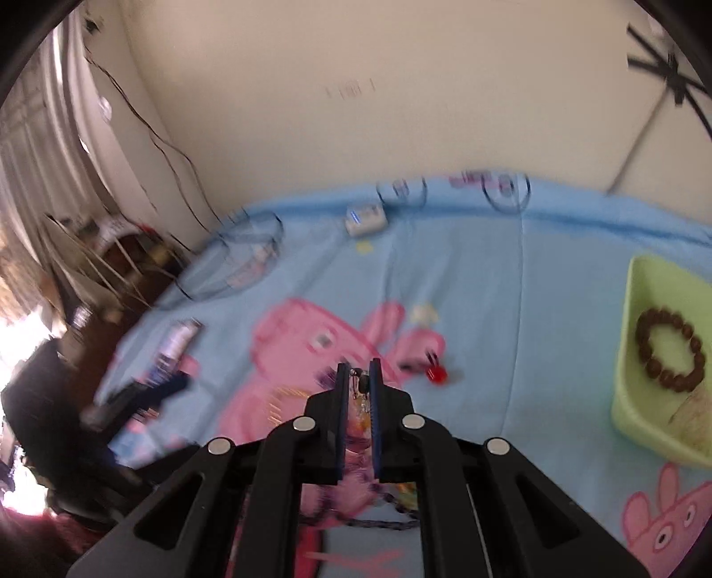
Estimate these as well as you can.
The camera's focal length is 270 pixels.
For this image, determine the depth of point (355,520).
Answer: Roughly 13.9 cm from the viewpoint.
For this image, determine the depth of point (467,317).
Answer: Roughly 23.1 cm from the viewpoint.
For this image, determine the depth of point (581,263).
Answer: Roughly 22.2 cm from the viewpoint.
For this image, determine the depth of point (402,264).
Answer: Roughly 31.2 cm from the viewpoint.
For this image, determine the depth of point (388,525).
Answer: Roughly 13.1 cm from the viewpoint.
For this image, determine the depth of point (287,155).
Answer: Roughly 45.8 cm from the viewpoint.
